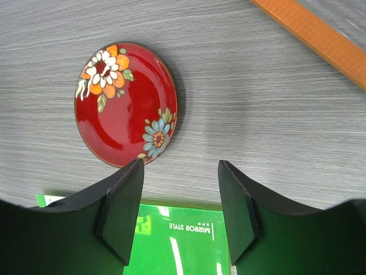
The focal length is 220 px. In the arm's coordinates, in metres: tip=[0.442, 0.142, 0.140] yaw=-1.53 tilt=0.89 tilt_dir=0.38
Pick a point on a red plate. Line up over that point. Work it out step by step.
Red plate: pixel (125, 103)
Going straight down, the gripper lands at: (220, 148)
Offset right in the image ≈ -0.116 m
Offset up in the image ≈ 0.053 m
Image right, in the arm's axes = (cos(yaw), sin(yaw)) = (cos(-1.53), sin(-1.53)) = (0.041, -0.999)
Image up, in the arm's axes = (-sin(yaw), cos(yaw)) = (0.999, 0.041)
Move = offset right × image right + offset up × image up = -0.116 × (0.041, -0.999) + 0.053 × (0.999, 0.041) = (0.048, 0.118) m
New position = tip + move = (0.442, 0.142) + (0.048, 0.118) = (0.490, 0.260) m
Distance to move = √(0.048² + 0.118²) = 0.127 m
Lined up to begin with (within 0.02 m)? 0.127 ≥ 0.02, so no
